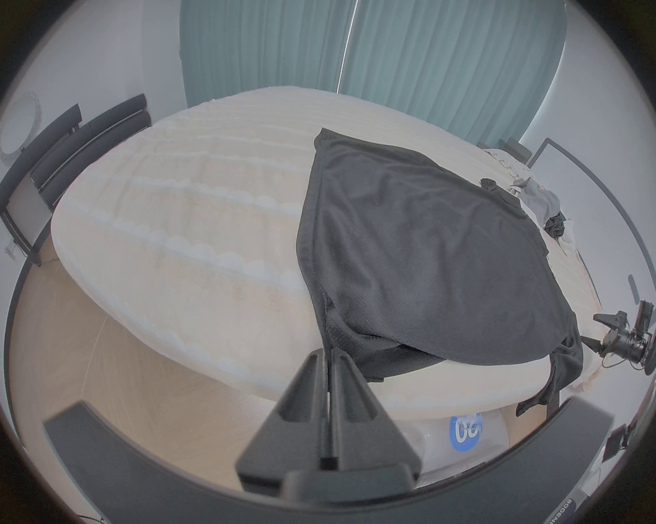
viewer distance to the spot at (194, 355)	99 millimeters
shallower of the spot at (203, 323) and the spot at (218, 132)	The spot at (203, 323)
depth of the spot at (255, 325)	113 millimeters
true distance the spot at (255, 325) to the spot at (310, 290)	46 millimeters
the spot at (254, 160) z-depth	214 millimeters
